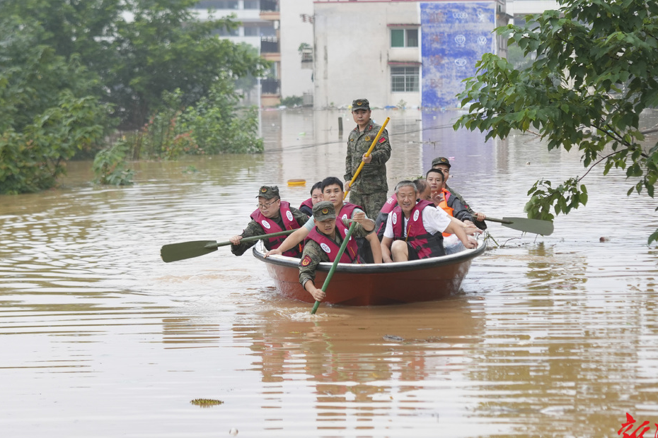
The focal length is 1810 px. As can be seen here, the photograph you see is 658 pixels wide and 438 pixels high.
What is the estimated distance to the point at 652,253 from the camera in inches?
772

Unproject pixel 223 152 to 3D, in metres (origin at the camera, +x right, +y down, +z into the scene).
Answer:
(-3.10, -1.96, 52.93)

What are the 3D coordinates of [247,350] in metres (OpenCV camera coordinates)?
(-0.59, 0.96, 13.20)

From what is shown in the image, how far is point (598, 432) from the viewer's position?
9.34 metres

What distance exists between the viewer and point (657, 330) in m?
13.4

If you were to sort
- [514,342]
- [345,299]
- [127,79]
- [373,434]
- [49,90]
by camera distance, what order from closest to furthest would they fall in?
1. [373,434]
2. [514,342]
3. [345,299]
4. [49,90]
5. [127,79]

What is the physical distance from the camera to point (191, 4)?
63.1 m

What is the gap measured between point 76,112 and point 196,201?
7.67 metres

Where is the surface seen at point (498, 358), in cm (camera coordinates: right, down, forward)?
(115, 95, 1225)

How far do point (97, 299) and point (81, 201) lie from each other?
53.3 feet

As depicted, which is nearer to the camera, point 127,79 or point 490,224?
point 490,224

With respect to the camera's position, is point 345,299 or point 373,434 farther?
point 345,299

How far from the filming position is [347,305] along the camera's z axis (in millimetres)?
15861

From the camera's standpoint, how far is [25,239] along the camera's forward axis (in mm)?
24377

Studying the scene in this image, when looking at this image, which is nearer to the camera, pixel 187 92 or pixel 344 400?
pixel 344 400

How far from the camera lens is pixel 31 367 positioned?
12.5m

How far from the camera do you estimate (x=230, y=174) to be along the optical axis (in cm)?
4138

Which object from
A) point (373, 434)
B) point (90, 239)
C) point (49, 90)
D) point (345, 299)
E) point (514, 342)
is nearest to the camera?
point (373, 434)

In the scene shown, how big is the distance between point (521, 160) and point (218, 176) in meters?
7.47

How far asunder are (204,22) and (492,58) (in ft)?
155

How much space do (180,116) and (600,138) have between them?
121 ft

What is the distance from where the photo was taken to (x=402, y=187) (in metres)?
16.0

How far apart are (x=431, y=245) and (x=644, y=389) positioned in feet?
19.7
